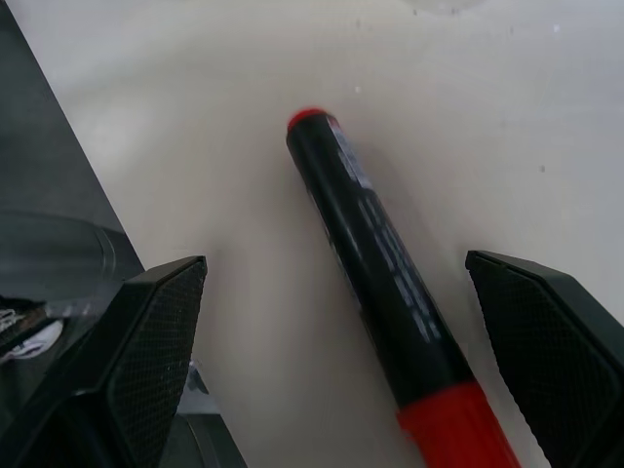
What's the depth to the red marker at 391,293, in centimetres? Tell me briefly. In this image, the depth of the red marker at 391,293 is roughly 9.5cm.
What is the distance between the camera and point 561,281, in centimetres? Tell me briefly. The range from the camera to point 561,281 is 7.1cm.
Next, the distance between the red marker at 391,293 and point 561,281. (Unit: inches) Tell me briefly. Measured point to point, the red marker at 391,293 and point 561,281 are 1.4in apart.
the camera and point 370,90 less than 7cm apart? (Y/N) N
